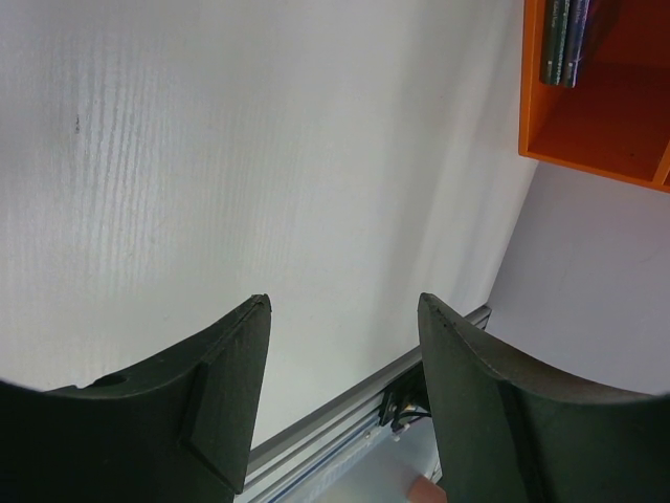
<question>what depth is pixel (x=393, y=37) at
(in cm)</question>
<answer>roughly 30.1 cm</answer>
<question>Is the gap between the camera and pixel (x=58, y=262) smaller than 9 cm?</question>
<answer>no</answer>
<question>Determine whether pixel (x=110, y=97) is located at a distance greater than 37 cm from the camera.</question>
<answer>no</answer>
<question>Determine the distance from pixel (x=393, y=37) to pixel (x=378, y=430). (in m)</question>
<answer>roughly 0.522 m</answer>
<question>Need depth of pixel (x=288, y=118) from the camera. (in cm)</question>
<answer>roughly 25.5 cm</answer>
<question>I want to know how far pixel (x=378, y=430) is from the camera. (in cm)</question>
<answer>roughly 60.6 cm</answer>
